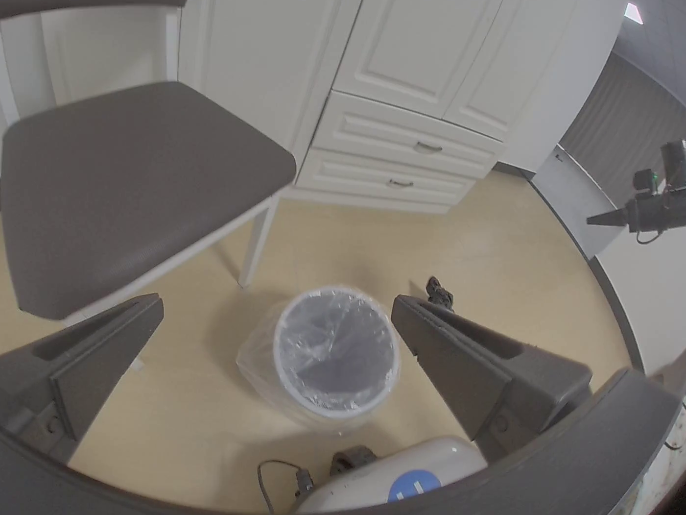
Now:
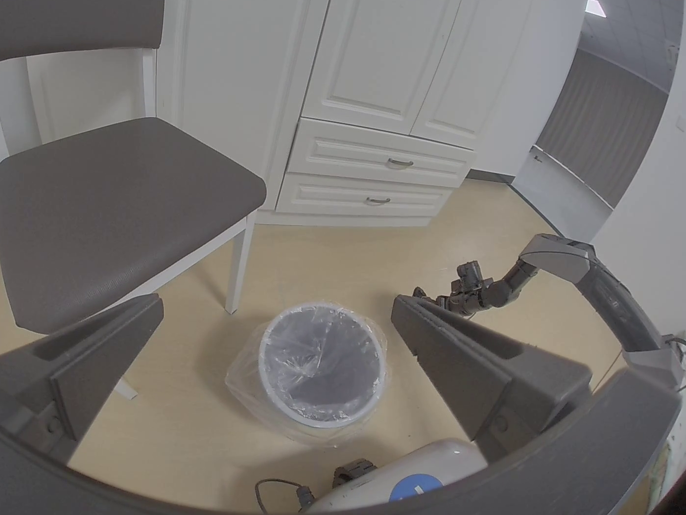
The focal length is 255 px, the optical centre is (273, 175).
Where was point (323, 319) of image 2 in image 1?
[341, 305]
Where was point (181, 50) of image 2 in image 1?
[208, 10]
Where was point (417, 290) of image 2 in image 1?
[432, 280]
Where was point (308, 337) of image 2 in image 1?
[323, 321]
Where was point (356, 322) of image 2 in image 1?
[374, 311]
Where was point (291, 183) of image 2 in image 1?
[314, 158]
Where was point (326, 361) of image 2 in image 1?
[338, 345]
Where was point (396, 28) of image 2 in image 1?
[441, 5]
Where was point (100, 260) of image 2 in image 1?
[114, 238]
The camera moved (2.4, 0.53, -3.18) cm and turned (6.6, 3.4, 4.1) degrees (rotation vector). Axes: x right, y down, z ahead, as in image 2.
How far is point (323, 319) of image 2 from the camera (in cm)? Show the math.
Match in image 1: (341, 305)
Lens distortion: too large to triangulate
Depth by eye ≈ 45.3 cm
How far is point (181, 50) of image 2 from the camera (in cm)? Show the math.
Match in image 1: (208, 10)
Lens distortion: too large to triangulate
Depth by eye ≈ 56.5 cm
